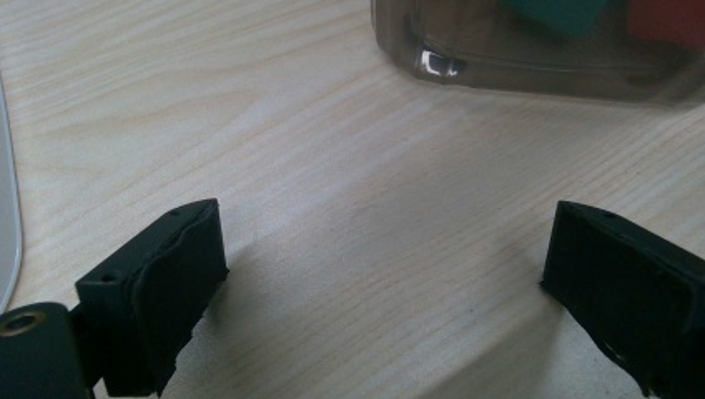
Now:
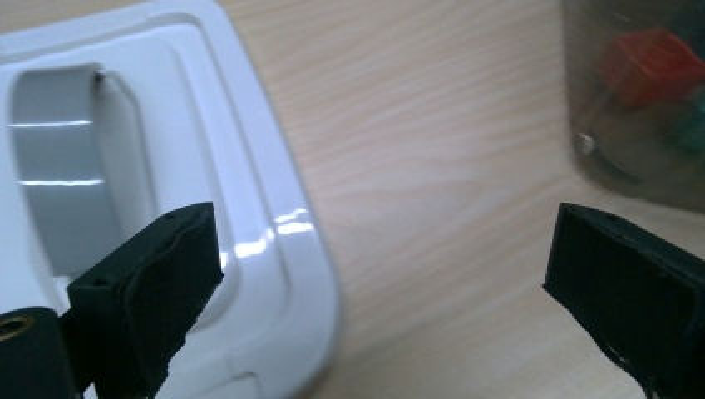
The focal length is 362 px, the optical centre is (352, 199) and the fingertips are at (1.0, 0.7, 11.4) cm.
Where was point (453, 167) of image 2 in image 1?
[223, 77]
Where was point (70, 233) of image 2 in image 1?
out of view
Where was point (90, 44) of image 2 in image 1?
out of view
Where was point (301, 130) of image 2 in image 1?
[25, 56]
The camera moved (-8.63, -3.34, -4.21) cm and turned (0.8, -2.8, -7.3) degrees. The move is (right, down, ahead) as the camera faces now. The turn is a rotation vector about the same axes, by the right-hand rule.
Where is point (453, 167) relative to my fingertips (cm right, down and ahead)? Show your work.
Match in image 1: (223, 77)
Lens distortion: small
Without the rotation = (223, 77) rotated by (-0.8, 2.8, 7.3) degrees = (259, 70)
Disparity in x = 259 - 453 = -194 px
Pixels from centre = 259 - 352 = -93 px
Depth = (focal length * move right - pixels from centre * move ahead) / disparity = (362 * (-8.63) - (-93) * (-4.21)) / (-194) = (-3124.06 - 391.53) / (-194) = -3515.59 / (-194) = 18.1 cm
Right of the camera = (x - centre x) * depth / focal length = (453 - 352) * 18.1 / 362 = 5.1 cm
Down from the camera = (y - centre y) * depth / focal length = (167 - 199) * 18.1 / 362 = -1.6 cm
From the fingertips = (right, down, depth) - fingertips = (5.1, -1.6, 18.1) - (1.0, 0.7, 11.4) = (4.1, -2.3, 6.7) cm
Between the fingers? no
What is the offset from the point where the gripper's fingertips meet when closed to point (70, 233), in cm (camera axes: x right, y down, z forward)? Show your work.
Match in image 1: out of view, so can't triangulate
Depth by eye: about 12.2 cm
Right of the camera = (x - centre x) * depth / focal length = (70 - 352) * 12.2 / 362 = -9.5 cm
Down from the camera = (y - centre y) * depth / focal length = (233 - 199) * 12.2 / 362 = 1.1 cm
From the fingertips = (right, down, depth) - fingertips = (-9.5, 1.1, 12.2) - (1.0, 0.7, 11.4) = (-10.5, 0.4, 0.8) cm
Between the fingers? no
